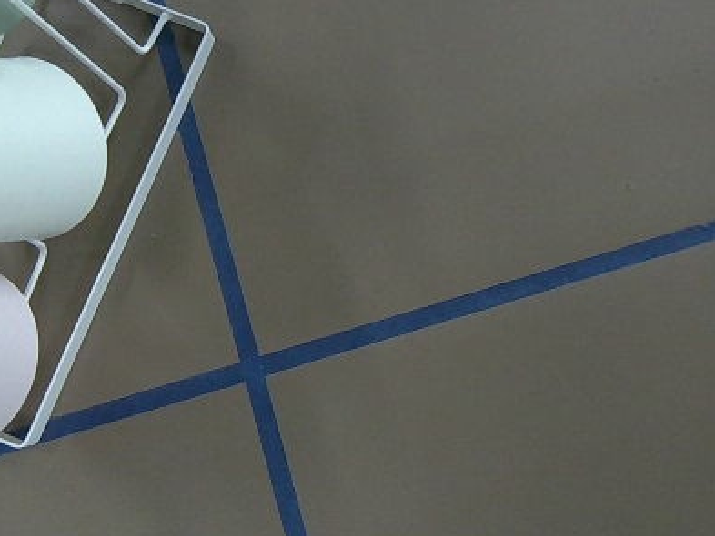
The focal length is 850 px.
<question>Estimate the camera's range to the spot at pixel [539, 526]. Round it.</question>
<answer>40 centimeters</answer>
<question>Please determine how far apart the spot at pixel [208, 331] and the spot at pixel [708, 358] are. Round it.</question>
<answer>24 centimeters</answer>
<question>Please tell me the depth of the spot at pixel [37, 442] as seen from the camera. Round it.</question>
<answer>42 centimeters</answer>
<question>If I'm looking through this camera, how far away is the spot at pixel [708, 358]? Round it.</question>
<answer>41 centimeters</answer>
<question>Quick check: how far is the spot at pixel [503, 84] from the spot at pixel [306, 9]? Round it.</question>
<answer>11 centimeters</answer>
<question>Estimate the distance between the camera and the spot at pixel [306, 9]. Round it.</question>
<answer>44 centimeters</answer>
<question>Estimate the camera's range to the spot at pixel [694, 524]. Round it.</question>
<answer>40 centimeters</answer>
